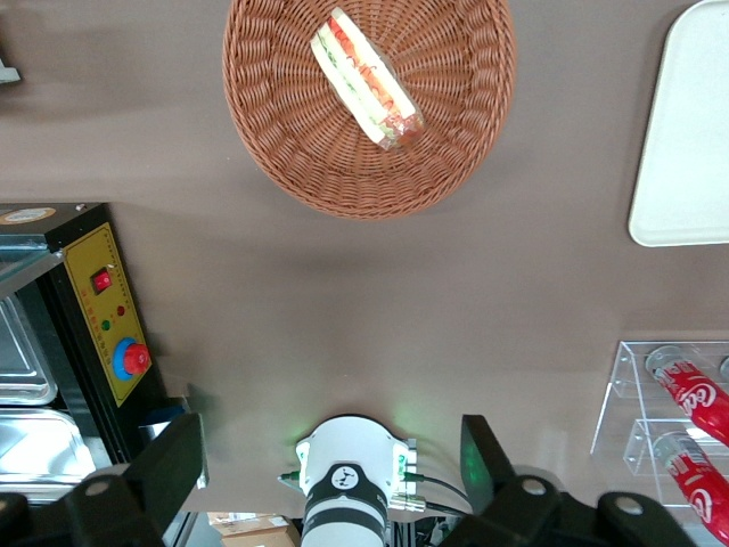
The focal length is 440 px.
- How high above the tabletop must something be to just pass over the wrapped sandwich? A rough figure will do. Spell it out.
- thirteen centimetres
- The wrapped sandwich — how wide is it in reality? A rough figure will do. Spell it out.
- five centimetres
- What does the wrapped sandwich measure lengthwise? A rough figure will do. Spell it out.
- fifteen centimetres
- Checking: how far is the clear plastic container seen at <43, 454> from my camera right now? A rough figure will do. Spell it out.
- sixty-two centimetres
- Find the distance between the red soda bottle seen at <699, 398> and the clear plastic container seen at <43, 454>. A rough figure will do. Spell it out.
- eighty-eight centimetres
